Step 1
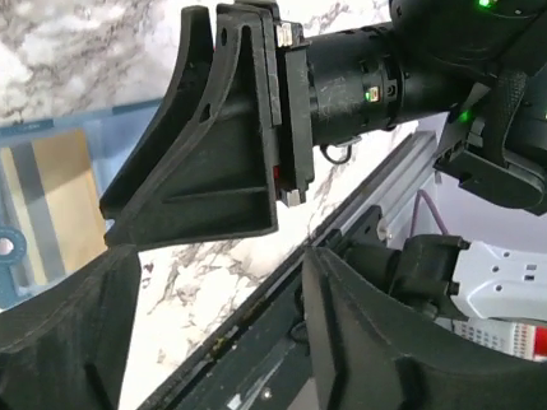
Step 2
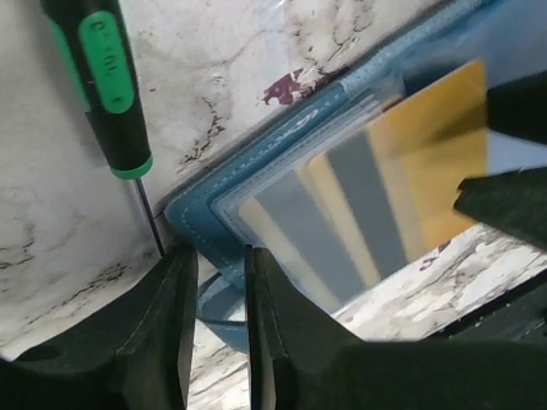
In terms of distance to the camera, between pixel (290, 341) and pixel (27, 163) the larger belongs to pixel (27, 163).
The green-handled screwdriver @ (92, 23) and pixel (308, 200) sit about 0.086 meters from each other.
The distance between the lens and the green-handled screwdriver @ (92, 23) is 0.081 meters.
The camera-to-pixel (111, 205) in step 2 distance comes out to 0.125 meters.
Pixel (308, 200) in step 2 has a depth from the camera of 0.151 meters.
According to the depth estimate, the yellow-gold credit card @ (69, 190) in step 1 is 0.300 meters from the camera.
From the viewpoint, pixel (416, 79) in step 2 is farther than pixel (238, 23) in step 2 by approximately 0.031 meters.
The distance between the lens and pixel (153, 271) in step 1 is 0.377 meters.
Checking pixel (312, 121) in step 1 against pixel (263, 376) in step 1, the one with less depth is pixel (312, 121) in step 1.
